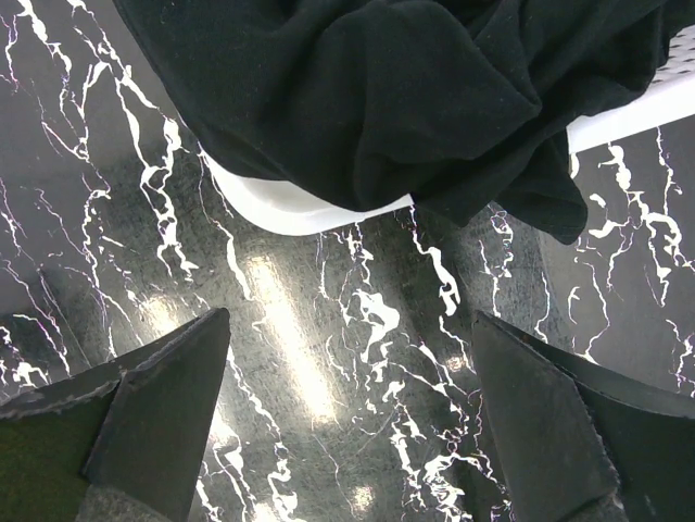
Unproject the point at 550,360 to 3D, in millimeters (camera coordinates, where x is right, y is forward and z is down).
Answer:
(45, 96, 22)

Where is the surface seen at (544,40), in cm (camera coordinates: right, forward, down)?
(6.0, 13.0, -6.9)

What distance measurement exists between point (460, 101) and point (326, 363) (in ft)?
0.81

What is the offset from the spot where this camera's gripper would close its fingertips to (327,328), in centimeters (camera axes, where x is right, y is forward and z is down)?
(-1.7, 17.3, 2.8)

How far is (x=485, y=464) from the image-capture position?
340mm

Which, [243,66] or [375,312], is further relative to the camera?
[375,312]

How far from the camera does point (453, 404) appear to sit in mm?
328

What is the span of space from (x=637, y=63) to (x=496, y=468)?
0.994 ft

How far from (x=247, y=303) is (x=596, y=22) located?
0.27m

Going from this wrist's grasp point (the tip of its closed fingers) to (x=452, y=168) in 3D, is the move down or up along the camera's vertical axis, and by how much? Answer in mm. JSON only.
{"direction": "up", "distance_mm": 54}

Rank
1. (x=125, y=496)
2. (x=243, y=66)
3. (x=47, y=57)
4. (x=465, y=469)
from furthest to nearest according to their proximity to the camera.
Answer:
(x=465, y=469) > (x=47, y=57) > (x=243, y=66) > (x=125, y=496)

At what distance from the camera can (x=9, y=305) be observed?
1.151ft

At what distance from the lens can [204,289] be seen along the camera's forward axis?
325mm

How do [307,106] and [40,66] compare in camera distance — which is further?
[40,66]

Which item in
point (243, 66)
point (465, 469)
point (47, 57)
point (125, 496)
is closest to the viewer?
point (125, 496)

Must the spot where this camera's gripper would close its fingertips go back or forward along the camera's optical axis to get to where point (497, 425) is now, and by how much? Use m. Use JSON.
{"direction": "back", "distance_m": 0.027}

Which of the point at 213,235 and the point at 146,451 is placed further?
the point at 213,235

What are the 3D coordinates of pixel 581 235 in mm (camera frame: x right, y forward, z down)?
(153, 281, -20)

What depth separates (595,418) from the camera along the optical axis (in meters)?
0.07

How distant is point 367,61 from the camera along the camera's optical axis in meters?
0.13

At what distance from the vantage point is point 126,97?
291mm

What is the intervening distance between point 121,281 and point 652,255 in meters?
0.39

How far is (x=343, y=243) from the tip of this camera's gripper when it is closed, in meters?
0.16

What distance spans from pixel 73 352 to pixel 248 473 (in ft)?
0.60

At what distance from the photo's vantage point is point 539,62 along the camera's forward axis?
13.4cm

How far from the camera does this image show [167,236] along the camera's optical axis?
12.46 inches

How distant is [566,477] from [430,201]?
0.10 meters
